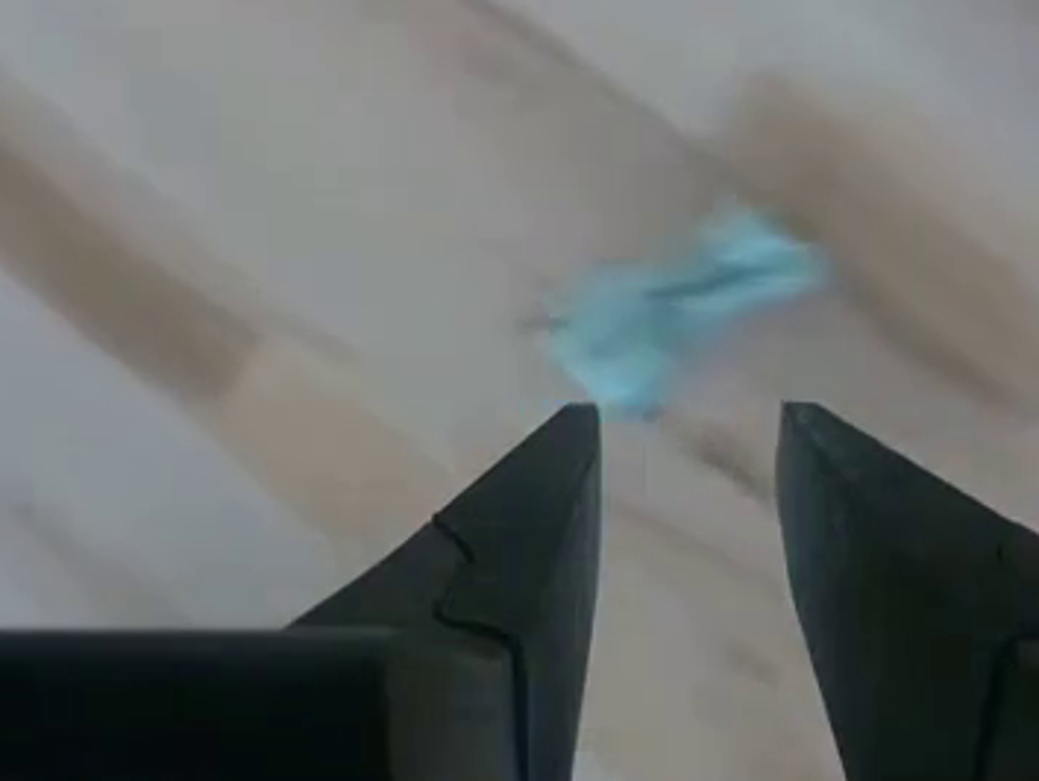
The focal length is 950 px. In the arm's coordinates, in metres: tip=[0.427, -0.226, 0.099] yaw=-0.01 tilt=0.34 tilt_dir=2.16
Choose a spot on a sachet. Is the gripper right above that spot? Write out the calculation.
Sachet: at (670, 309)
Where the gripper would land: (741, 324)
Error right in the picture ≈ -0.014 m
Error up in the picture ≈ 0.004 m
Picture right, in the arm's axes = (cos(yaw), sin(yaw)) = (cos(-0.01), sin(-0.01)) = (1.000, -0.010)
Picture up, in the arm's axes = (-sin(yaw), cos(yaw)) = (0.010, 1.000)
Move = error right × picture right + error up × picture up = -0.014 × (1.000, -0.010) + 0.004 × (0.010, 1.000) = (-0.014, 0.004) m
New position = tip + move = (0.427, -0.226) + (-0.014, 0.004) = (0.413, -0.222) m
Distance to move = √((-0.014)² + 0.004²) = 0.015 m
Lined up (within 0.02 m)? 0.015 < 0.02, so yes
